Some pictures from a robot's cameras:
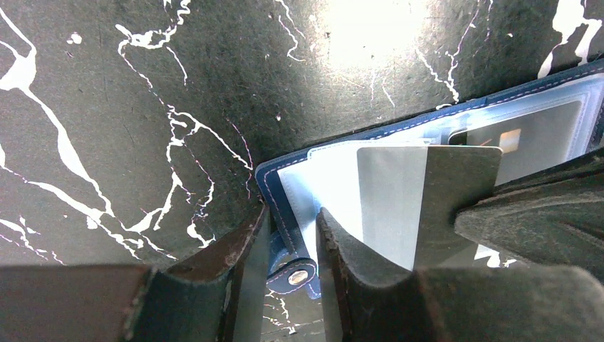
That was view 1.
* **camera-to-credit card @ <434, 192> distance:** 5.4 inches
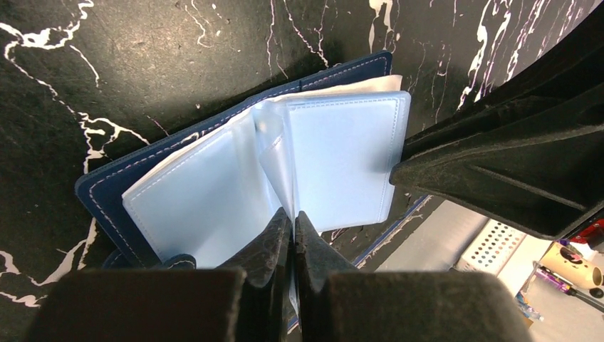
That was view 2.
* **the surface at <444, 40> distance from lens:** 9.1 inches
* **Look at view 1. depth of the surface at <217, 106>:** 4.5 inches
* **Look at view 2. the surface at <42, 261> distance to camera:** 4.5 inches
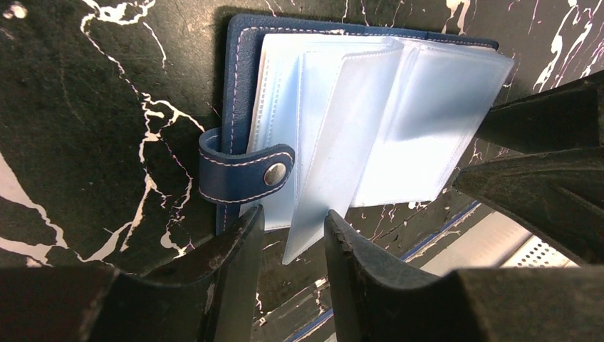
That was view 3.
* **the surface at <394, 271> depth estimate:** 2.8 inches
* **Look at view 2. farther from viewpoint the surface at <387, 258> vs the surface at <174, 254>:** the surface at <387, 258>
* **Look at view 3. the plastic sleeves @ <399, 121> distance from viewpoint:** 6.0 inches
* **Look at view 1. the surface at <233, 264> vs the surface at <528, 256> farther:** the surface at <528, 256>
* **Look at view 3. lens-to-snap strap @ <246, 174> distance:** 4.1 inches
